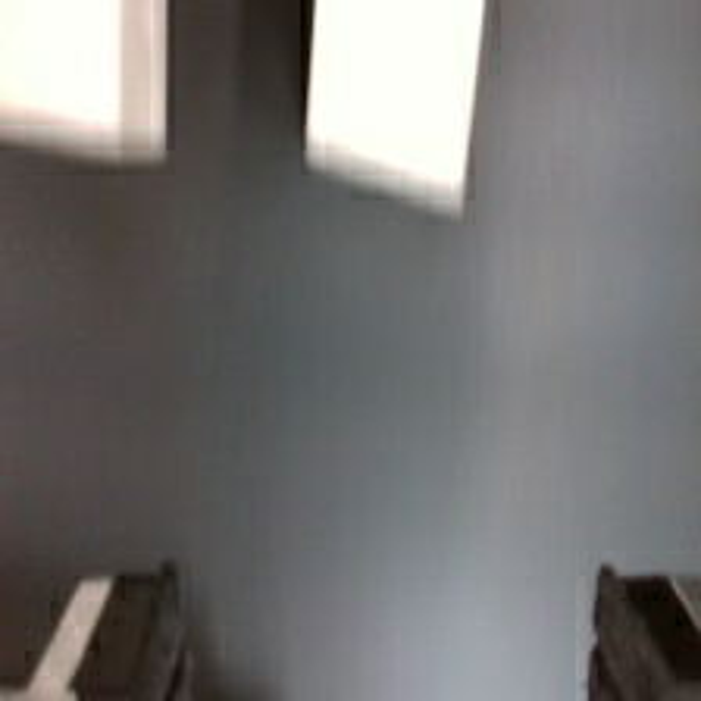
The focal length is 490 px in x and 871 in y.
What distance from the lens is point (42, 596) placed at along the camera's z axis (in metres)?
0.12

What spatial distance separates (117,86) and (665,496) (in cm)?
15.2

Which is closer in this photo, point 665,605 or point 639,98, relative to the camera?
point 665,605

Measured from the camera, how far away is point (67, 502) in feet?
0.40

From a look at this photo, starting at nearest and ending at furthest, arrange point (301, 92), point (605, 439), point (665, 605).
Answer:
1. point (665, 605)
2. point (301, 92)
3. point (605, 439)

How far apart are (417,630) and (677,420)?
0.08 metres

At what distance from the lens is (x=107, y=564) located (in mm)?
124

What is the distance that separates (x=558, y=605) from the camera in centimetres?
14.4

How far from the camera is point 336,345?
127 mm

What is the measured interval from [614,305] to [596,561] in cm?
4.2

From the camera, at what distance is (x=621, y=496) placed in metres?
0.14

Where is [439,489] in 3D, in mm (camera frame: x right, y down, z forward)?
(23, 22, 135)

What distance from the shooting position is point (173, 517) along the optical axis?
0.12 meters

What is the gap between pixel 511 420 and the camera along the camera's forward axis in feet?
0.45

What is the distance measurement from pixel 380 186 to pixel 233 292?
0.04 meters

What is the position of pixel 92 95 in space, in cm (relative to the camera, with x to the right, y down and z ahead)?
(-4.6, -2.5, 8.7)

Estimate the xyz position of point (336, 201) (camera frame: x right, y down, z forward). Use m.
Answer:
(-0.005, -0.020, 0.123)

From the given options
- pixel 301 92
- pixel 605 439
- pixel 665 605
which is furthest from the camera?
pixel 605 439

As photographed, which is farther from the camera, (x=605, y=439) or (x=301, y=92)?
(x=605, y=439)

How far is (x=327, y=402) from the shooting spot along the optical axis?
0.421 feet

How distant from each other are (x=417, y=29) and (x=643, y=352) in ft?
0.29

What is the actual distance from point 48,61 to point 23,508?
67 mm

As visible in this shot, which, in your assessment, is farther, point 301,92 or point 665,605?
point 301,92
